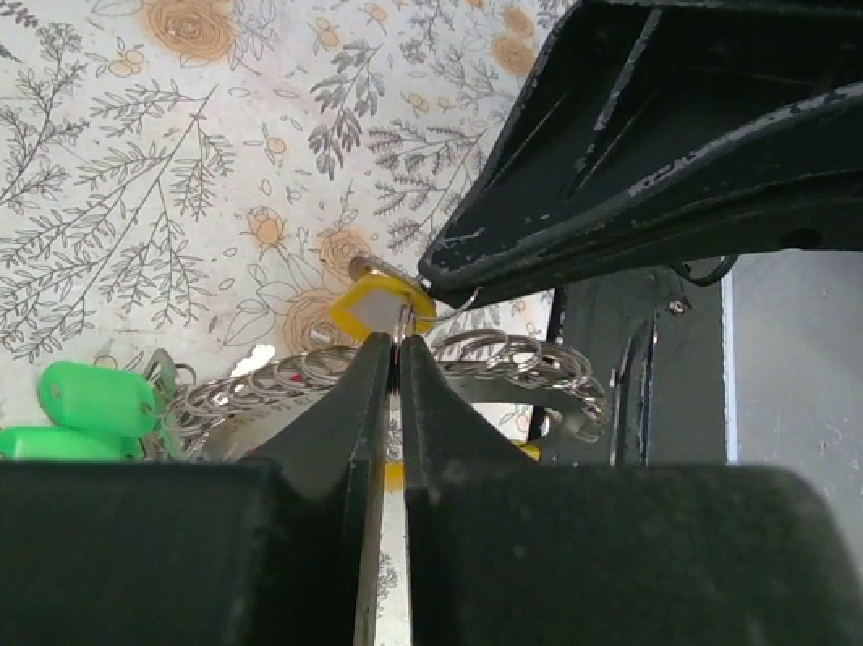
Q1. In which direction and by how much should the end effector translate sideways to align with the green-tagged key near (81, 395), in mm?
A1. 106 mm left

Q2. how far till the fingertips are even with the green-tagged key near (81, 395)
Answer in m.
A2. 0.020 m

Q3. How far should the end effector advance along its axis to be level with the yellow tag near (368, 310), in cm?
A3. 1.3 cm

